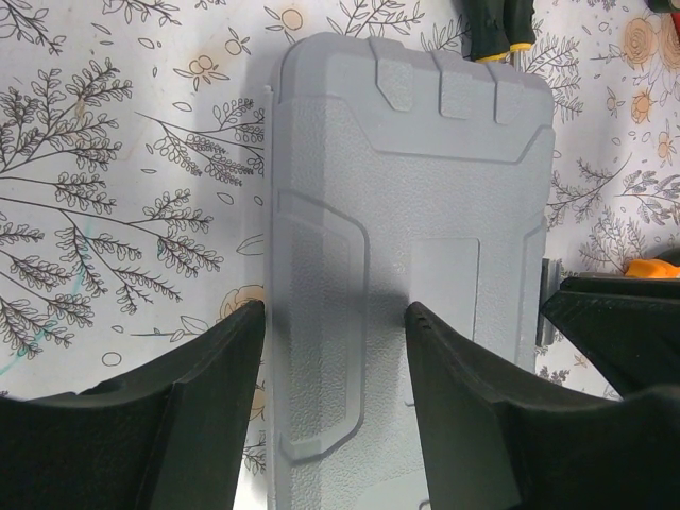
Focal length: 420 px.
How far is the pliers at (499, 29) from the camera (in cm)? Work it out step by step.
Physical size: about 3.0 cm
Edges: (471, 31), (531, 28)
Apparent size = sqrt((531 - 471)^2 + (31 - 28)^2) = 60 px
Depth = focal length * physical size / apparent size = 420 * 3.0 / 60 = 21.0 cm
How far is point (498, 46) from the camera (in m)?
0.195
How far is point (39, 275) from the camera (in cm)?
14.2
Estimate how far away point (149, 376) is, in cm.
8.3
